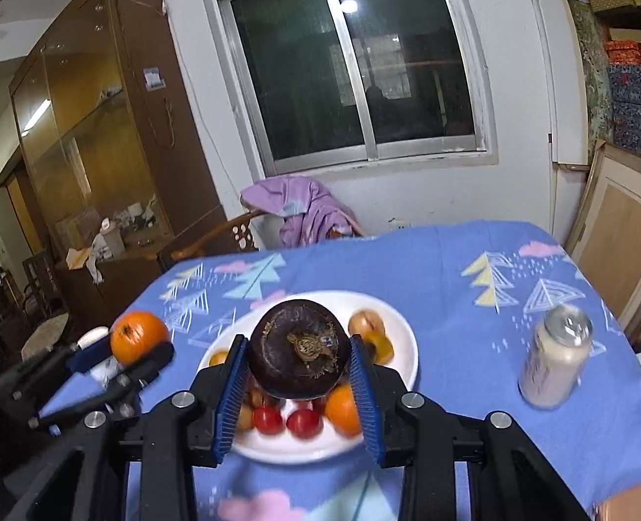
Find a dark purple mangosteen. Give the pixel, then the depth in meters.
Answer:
(300, 348), 0.110 meters

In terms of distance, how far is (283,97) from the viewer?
4.489ft

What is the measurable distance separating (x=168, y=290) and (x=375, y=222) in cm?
102.6

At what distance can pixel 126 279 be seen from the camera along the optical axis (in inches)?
46.46

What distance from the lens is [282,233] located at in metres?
1.244

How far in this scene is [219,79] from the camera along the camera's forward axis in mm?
1213

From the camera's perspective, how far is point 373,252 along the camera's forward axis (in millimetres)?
560

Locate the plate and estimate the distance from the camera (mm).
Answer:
(401, 329), 337 mm

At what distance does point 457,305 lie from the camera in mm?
387

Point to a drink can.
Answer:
[556, 357]

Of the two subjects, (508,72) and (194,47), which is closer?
(508,72)

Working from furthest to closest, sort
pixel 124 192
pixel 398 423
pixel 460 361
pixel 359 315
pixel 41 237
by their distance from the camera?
pixel 41 237, pixel 124 192, pixel 359 315, pixel 460 361, pixel 398 423

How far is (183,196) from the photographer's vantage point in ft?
4.135

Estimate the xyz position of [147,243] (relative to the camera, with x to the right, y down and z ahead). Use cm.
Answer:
(-77.7, -7.9, 120.7)

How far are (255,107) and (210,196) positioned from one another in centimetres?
51.7

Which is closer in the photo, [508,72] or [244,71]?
[508,72]

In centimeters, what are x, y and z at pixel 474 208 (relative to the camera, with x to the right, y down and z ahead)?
(71.2, -23.8, 125.7)

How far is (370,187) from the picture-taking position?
4.407 feet

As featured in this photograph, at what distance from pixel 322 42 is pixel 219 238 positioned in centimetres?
107.6

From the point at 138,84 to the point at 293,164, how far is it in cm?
87.5
